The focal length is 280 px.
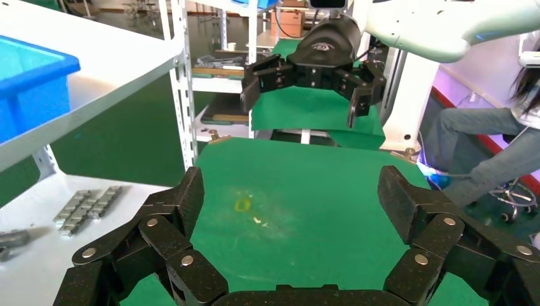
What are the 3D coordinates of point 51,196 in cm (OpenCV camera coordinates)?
(-56.3, 10.4, 70.6)

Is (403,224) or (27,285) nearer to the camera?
(403,224)

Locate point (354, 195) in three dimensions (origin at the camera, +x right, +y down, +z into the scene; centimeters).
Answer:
(18.6, 8.7, 61.5)

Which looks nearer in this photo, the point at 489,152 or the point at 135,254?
the point at 135,254

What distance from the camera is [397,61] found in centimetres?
154.5

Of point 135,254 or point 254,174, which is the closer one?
point 135,254

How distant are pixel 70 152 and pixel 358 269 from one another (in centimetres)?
220.1

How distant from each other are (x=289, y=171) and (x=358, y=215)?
0.193 metres

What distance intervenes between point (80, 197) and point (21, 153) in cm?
49.6

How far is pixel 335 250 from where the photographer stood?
488 mm

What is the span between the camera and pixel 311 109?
1.270 meters

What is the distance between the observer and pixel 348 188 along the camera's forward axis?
0.637 metres

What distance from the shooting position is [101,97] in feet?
1.134

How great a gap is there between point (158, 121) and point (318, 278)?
7.579 ft

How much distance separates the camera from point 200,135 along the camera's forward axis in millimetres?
1576

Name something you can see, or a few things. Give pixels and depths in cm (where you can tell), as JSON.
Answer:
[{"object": "white metal shelving rack", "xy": [184, 95], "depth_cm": 63.4}, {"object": "seated person", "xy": [502, 153]}]

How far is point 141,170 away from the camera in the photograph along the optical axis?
6.070 feet

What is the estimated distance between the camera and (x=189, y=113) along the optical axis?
0.647 meters
